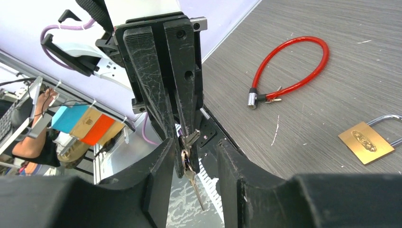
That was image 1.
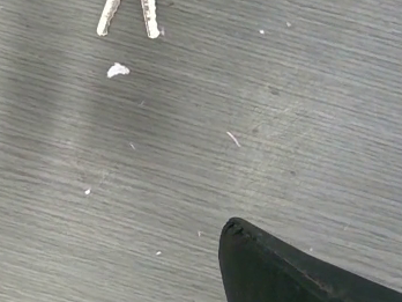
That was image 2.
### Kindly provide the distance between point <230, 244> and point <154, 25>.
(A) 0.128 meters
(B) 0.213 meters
(A)

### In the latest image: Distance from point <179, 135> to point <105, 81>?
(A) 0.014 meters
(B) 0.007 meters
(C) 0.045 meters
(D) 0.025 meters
(C)

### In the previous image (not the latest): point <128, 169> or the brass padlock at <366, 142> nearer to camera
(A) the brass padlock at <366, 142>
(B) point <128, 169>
(B)

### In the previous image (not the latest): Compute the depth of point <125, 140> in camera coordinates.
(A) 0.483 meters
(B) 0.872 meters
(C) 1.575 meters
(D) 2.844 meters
(B)

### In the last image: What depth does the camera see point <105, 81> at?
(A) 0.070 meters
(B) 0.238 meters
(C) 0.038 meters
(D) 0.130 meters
(B)

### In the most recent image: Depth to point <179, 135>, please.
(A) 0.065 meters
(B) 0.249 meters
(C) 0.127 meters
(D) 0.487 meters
(B)

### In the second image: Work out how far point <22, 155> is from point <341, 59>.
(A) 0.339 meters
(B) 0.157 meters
(B)

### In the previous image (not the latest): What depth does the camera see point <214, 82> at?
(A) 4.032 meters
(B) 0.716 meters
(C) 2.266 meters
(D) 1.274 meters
(B)

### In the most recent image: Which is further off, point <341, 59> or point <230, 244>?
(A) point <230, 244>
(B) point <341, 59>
(B)

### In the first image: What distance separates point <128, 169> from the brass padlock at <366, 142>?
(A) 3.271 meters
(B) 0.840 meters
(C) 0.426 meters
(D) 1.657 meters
(C)

